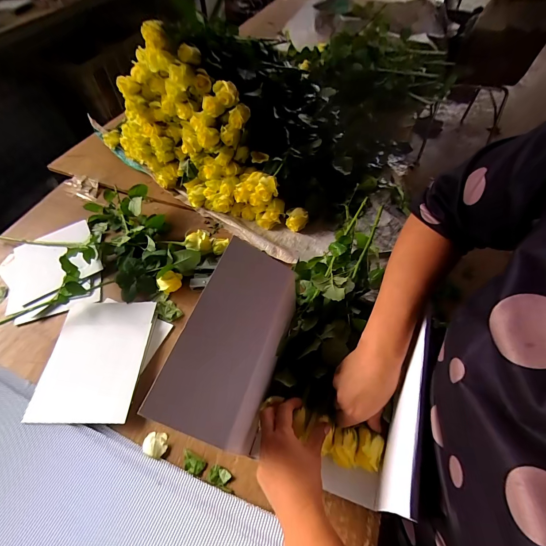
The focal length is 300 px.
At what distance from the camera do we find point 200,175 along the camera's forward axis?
26.48 inches

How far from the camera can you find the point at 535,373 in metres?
0.180

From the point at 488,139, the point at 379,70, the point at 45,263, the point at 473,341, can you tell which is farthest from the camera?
the point at 488,139

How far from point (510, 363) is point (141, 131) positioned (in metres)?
0.762

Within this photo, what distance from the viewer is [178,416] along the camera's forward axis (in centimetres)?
26.7

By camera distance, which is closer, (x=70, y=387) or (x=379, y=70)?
(x=70, y=387)

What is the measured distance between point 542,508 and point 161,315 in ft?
1.684

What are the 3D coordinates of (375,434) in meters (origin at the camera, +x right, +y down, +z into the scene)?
(0.125, 0.196, 0.364)

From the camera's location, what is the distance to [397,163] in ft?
2.533

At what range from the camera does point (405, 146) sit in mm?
810

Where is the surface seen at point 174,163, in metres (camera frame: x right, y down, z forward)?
(-0.236, -0.263, 0.702)

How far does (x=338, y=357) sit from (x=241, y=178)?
43.4 centimetres

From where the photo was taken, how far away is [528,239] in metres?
0.197

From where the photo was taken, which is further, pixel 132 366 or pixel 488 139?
pixel 488 139

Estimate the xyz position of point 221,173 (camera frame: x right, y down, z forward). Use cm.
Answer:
(-11.4, -21.9, 64.4)

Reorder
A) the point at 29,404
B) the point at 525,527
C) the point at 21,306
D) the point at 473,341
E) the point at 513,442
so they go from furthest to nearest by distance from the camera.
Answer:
1. the point at 21,306
2. the point at 29,404
3. the point at 473,341
4. the point at 513,442
5. the point at 525,527

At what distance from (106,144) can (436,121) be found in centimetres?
194.3

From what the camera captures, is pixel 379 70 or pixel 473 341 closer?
pixel 473 341

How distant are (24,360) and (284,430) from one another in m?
0.474

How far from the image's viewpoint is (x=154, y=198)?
29.11 inches

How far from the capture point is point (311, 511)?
0.904 ft

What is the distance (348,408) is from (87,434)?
37.3cm

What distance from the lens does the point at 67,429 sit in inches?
16.72
